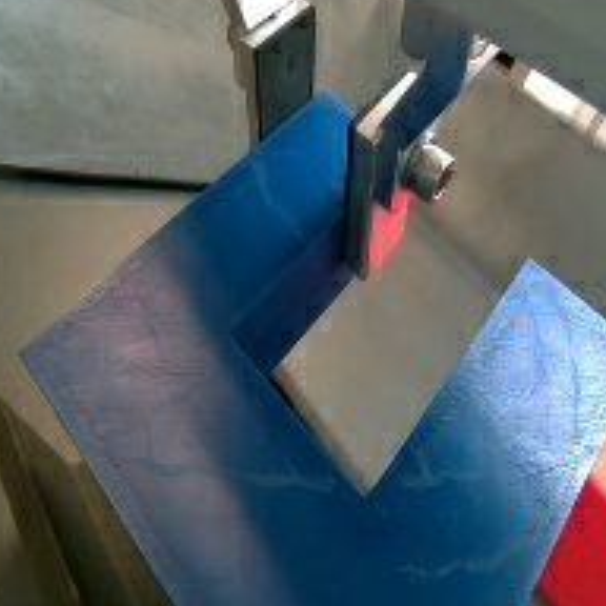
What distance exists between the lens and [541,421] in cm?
15.2

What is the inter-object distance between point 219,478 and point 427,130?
0.109 m

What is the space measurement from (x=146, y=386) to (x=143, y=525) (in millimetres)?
32

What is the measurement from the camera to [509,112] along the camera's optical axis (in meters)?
0.531

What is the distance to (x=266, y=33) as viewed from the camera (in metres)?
0.190

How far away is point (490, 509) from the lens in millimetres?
139

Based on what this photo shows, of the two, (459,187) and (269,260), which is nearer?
(269,260)

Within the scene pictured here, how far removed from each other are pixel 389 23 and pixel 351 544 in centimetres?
56.4

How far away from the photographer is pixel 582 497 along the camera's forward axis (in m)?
0.221

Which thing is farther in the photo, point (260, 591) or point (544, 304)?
point (544, 304)

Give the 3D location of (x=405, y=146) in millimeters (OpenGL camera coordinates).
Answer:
(35, 40, -167)

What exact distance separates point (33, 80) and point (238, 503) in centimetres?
22.2

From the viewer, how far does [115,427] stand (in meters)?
0.147

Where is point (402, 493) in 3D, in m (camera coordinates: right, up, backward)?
(0.028, -0.041, -0.141)

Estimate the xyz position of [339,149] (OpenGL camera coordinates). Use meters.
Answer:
(0.015, 0.047, -0.200)

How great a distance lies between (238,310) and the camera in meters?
0.167

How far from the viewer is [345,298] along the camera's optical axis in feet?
1.148

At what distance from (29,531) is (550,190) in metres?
0.524

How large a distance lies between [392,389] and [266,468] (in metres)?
0.171

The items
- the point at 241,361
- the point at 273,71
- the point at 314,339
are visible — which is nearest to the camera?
the point at 241,361

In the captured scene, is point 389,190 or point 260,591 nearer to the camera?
point 260,591

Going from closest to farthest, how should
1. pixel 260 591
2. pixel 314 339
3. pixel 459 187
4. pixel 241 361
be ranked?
pixel 260 591, pixel 241 361, pixel 314 339, pixel 459 187

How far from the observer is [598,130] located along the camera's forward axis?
0.520 metres
